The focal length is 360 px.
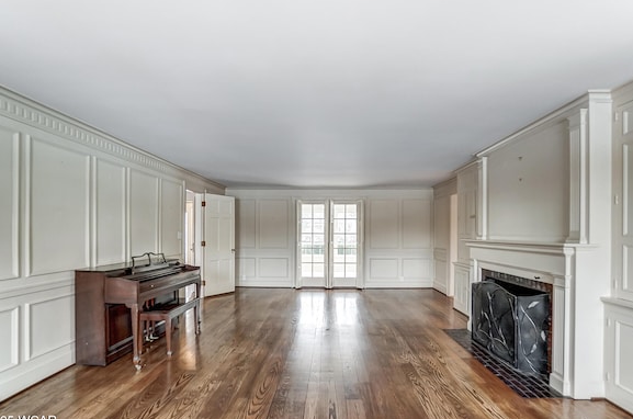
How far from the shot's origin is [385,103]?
289 centimetres

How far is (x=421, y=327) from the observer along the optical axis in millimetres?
4905

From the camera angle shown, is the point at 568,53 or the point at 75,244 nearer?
the point at 568,53

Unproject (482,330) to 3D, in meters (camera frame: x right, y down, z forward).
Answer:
(1.89, 1.38, 4.06)

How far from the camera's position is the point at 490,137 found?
13.0ft

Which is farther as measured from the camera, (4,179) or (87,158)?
(87,158)

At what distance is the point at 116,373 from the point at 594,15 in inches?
170

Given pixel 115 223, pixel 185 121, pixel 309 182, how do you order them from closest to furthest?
1. pixel 185 121
2. pixel 115 223
3. pixel 309 182

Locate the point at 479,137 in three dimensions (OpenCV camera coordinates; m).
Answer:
(1.82, -0.80, 3.95)

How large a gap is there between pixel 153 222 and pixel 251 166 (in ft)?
5.37

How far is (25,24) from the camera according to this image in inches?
73.0

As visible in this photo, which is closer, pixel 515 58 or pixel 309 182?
pixel 515 58

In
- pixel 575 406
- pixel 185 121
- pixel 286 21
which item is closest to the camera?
pixel 286 21

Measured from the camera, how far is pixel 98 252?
391 cm

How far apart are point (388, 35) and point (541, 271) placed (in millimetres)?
2560

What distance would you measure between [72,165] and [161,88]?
5.33 ft

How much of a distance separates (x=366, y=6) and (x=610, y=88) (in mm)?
2179

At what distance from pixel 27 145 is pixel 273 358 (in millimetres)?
2934

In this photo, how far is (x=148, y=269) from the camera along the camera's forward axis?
13.4ft

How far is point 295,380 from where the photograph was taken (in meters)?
3.20

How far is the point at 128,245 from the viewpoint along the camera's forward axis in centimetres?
446

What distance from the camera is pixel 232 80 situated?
2489 mm

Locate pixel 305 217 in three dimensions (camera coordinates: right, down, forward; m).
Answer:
(-0.25, 0.19, 8.34)
